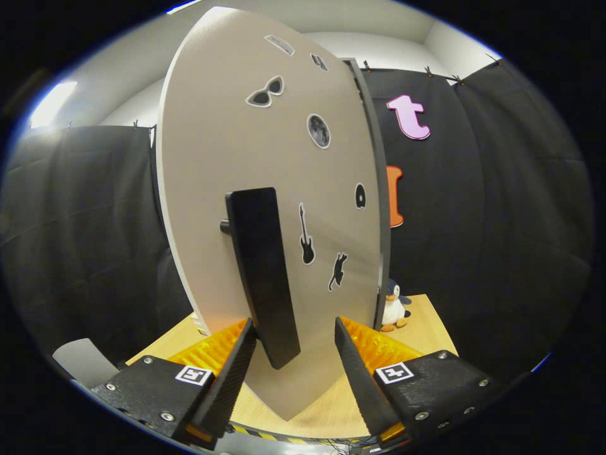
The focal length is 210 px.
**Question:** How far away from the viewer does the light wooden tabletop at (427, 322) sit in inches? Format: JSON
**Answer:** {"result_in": 21.6}

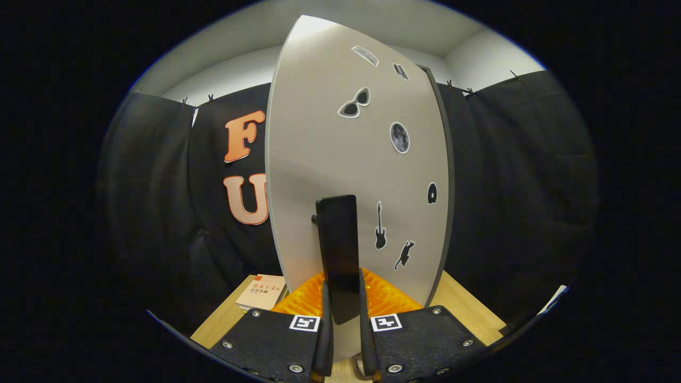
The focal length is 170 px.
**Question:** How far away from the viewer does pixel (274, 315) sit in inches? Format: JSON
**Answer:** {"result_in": 2.6}

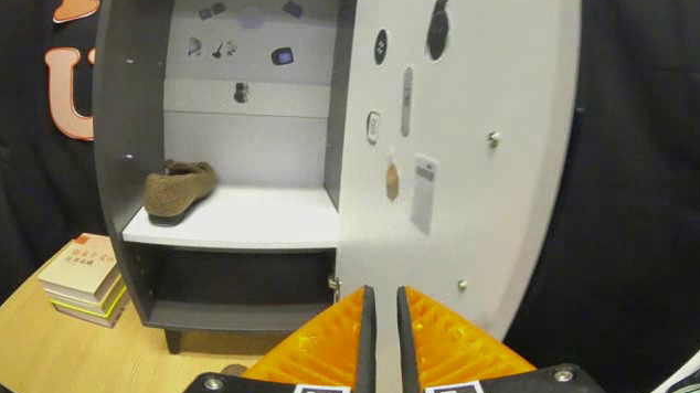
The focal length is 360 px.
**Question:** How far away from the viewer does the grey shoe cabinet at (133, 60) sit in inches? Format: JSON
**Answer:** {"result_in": 16.9}

